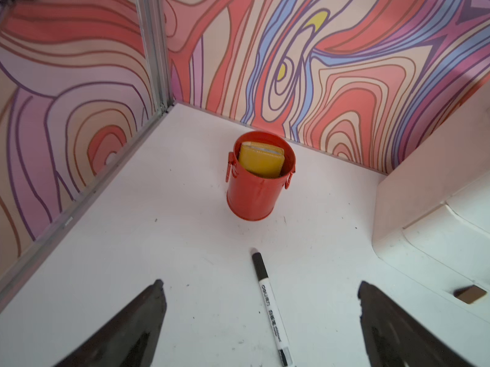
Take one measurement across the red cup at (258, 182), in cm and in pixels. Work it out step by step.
Real span: about 13.9 cm
Endpoints: (254, 220), (265, 132)
Apparent span = sqrt((265 - 254)^2 + (220 - 132)^2) = 89 px
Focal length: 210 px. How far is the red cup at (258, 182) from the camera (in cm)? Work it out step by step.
Depth = focal length * real span / apparent span = 210 * 13.9 / 89 = 32.8 cm
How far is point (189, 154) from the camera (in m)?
0.415
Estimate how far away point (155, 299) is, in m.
0.084
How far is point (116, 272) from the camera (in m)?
0.273
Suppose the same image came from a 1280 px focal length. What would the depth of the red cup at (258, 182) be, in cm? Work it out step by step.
Depth = focal length * real span / apparent span = 1280 * 13.9 / 89 = 199.9 cm
